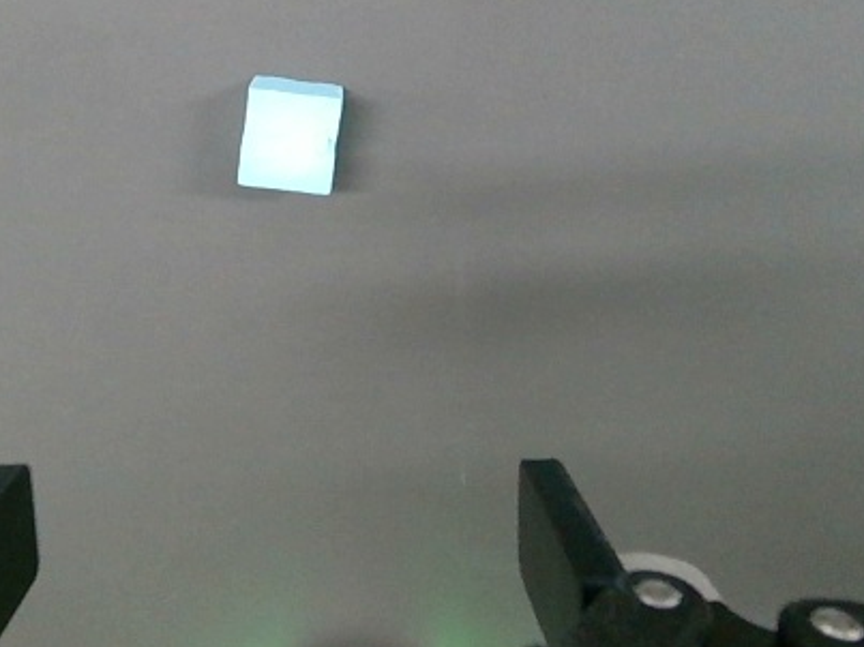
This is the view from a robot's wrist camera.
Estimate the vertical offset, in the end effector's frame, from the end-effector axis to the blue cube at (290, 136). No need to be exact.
7cm up

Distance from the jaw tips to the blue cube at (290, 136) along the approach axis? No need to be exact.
36cm

